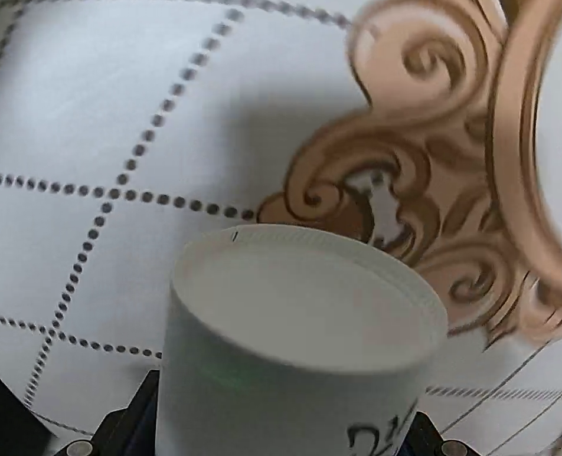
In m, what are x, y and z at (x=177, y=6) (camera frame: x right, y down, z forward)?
(-0.026, -0.060, 0.081)

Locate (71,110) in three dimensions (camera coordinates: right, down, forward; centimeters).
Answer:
(-5.9, -3.6, 8.9)

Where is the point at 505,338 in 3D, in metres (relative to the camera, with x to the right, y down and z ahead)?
(0.090, 0.040, 0.120)

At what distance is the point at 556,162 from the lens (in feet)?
0.311

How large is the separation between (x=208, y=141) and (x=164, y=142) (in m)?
0.012

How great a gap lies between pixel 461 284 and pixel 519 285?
0.086ft

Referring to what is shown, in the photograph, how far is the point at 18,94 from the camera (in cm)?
8.5

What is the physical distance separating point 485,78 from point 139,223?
110mm

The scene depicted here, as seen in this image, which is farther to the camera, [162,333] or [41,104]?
[162,333]

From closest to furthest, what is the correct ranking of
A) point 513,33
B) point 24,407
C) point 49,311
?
point 513,33 → point 49,311 → point 24,407

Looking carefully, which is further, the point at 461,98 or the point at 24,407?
the point at 24,407

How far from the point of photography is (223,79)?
3.49 inches

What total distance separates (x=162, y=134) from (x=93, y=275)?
0.053m

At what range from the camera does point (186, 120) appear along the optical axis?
92mm

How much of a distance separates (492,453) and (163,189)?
0.212 metres

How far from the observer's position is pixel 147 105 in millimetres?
90

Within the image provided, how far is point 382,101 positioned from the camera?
0.298 ft

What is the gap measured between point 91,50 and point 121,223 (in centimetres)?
5.3

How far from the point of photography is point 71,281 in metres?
0.109

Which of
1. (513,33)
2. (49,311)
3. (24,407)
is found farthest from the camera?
(24,407)

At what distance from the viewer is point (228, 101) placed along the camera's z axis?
0.091m

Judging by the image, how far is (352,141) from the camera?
0.095 meters
